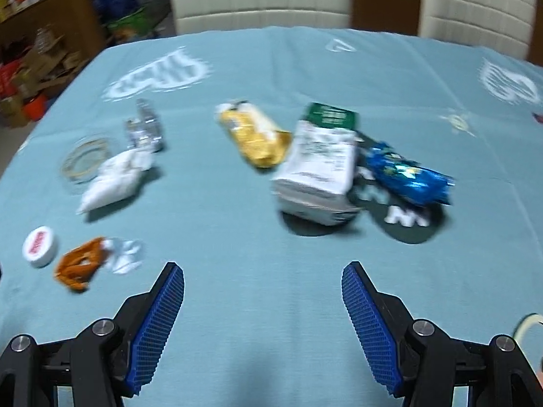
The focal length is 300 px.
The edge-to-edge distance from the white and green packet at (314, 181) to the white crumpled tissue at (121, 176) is 4.9 inches.
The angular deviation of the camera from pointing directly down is 37 deg.
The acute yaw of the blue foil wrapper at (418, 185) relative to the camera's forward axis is 24 deg.
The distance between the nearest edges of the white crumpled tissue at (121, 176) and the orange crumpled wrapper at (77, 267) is 1.4 inches.
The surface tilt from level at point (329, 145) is 4 deg.
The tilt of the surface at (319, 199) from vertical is 27 deg.
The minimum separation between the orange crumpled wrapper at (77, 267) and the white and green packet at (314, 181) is 5.6 inches.
